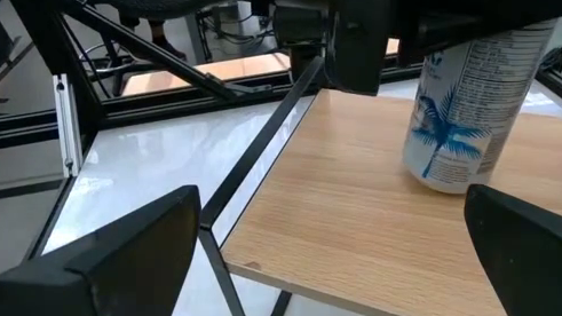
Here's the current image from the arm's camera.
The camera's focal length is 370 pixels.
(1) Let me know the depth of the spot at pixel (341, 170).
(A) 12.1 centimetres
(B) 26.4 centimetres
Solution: (B) 26.4 centimetres
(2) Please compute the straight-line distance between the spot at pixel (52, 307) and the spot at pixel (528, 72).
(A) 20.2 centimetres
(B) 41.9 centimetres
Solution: (A) 20.2 centimetres
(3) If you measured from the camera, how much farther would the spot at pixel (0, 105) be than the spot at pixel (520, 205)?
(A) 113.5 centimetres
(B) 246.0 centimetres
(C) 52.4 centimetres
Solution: (B) 246.0 centimetres
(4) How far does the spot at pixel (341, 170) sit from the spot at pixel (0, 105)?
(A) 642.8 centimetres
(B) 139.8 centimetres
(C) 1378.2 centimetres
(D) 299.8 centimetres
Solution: (D) 299.8 centimetres
